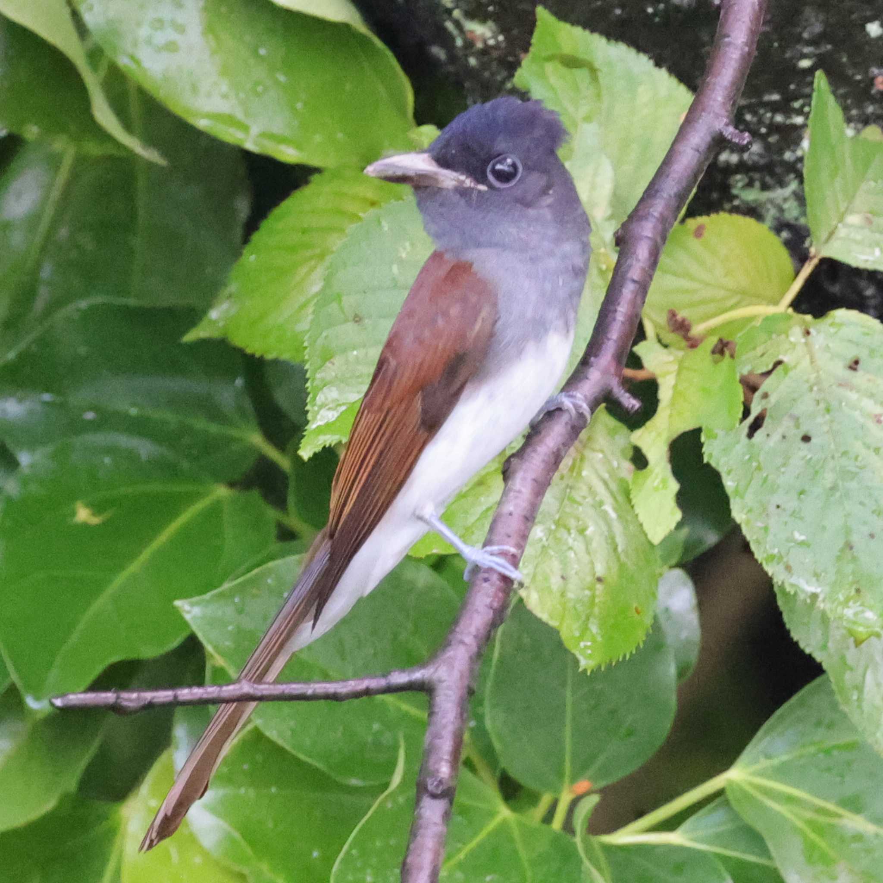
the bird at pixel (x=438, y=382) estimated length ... 16.8 cm
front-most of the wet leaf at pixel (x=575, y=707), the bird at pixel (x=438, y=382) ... The bird
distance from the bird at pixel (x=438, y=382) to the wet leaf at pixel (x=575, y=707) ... 9.1 cm
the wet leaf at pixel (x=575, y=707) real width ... 4.3 cm
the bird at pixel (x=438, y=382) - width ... 4.2 cm
